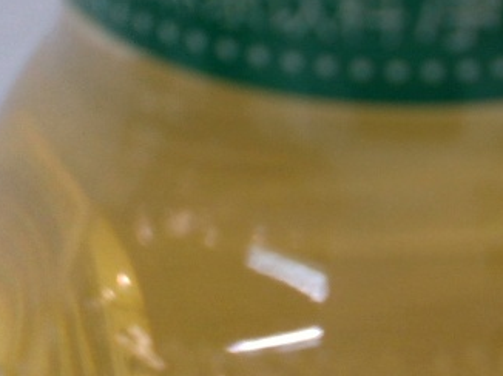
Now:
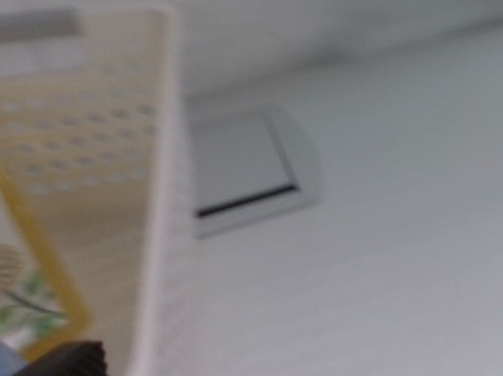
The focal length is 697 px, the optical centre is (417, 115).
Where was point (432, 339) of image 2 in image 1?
out of view
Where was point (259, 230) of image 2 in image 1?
out of view
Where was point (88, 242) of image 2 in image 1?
out of view
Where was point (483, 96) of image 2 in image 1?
out of view
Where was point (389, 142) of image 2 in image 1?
out of view
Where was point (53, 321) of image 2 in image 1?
out of view
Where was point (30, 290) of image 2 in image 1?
out of view
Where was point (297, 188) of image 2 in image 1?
out of view
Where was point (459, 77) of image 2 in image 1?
out of view
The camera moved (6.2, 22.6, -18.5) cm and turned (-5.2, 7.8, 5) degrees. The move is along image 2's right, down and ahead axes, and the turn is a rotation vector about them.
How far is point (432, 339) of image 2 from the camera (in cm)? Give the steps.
Match in image 1: out of view, so can't triangulate
Depth ≈ 38.2 cm
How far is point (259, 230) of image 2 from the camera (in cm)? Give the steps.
Match in image 1: out of view, so can't triangulate
Depth ≈ 44.4 cm
